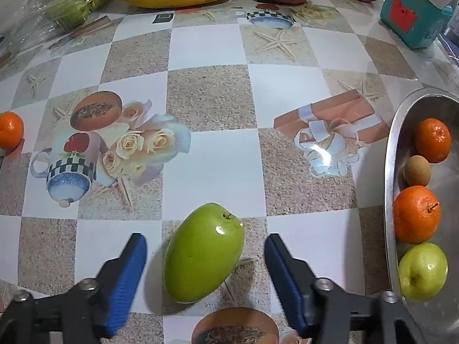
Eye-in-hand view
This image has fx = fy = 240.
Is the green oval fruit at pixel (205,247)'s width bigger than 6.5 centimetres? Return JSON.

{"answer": false}

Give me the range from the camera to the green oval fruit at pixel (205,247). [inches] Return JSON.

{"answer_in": 4.3}

